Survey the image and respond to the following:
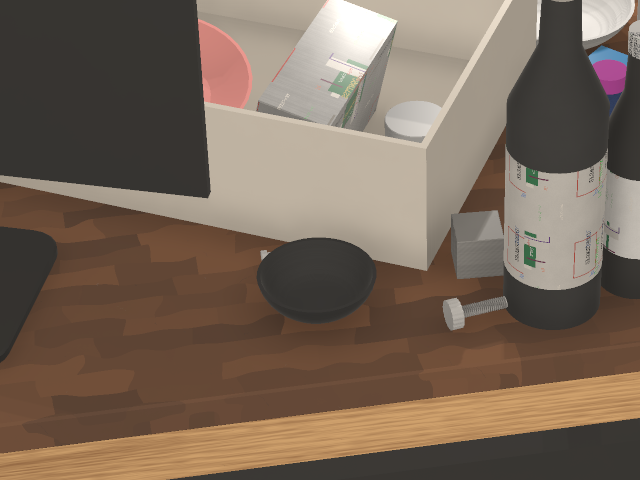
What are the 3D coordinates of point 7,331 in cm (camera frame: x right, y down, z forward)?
(-24.2, 7.1, 186.5)

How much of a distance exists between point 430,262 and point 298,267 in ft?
0.351

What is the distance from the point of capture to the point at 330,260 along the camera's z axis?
191.4cm

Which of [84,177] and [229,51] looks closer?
[84,177]

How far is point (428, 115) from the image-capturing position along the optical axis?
6.710 ft

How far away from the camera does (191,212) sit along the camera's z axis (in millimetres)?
1978

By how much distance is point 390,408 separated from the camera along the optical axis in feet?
9.423

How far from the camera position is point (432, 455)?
59.48 inches

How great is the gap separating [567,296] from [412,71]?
0.374m

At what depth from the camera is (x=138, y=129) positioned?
5.792 ft

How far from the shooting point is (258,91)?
6.975 ft

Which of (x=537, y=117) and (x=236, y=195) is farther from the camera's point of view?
(x=236, y=195)

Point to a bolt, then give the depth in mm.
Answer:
(461, 312), 1850 mm

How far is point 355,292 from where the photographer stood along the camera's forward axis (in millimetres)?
1893

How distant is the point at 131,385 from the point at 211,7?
0.517 m

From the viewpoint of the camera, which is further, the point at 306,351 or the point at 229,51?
the point at 229,51

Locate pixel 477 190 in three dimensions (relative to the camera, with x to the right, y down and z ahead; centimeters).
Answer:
(13.1, -4.1, 200.6)

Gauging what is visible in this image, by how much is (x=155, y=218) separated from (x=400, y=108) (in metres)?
0.235
